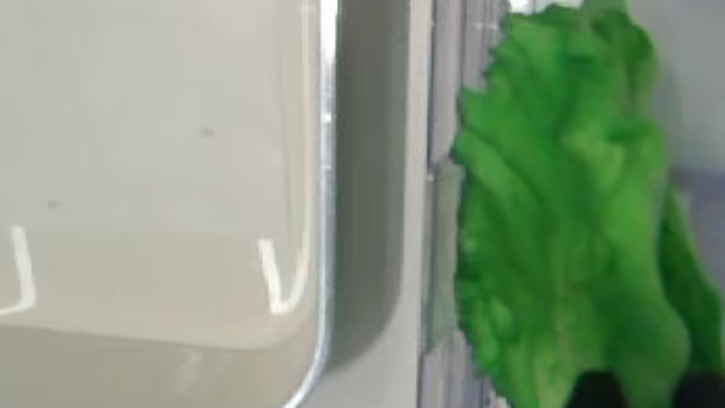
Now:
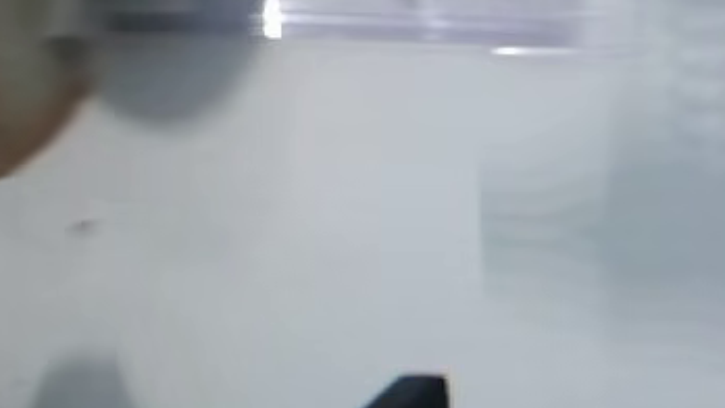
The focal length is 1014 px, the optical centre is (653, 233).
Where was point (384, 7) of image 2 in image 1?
out of view
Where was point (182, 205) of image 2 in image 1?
out of view
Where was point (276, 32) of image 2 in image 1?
out of view
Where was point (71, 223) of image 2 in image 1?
out of view
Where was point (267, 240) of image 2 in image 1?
out of view
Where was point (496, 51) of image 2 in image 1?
out of view
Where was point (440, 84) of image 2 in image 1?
out of view
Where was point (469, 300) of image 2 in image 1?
out of view
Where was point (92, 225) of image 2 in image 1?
out of view
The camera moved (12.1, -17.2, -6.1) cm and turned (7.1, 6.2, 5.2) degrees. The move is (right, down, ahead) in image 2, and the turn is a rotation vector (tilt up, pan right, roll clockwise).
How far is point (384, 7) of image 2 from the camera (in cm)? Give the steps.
Same point in image 1: out of view, so can't triangulate
Depth by eye ~ 24.0 cm
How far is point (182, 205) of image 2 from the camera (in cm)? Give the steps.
Same point in image 1: out of view, so can't triangulate
Depth by eye ~ 24.7 cm
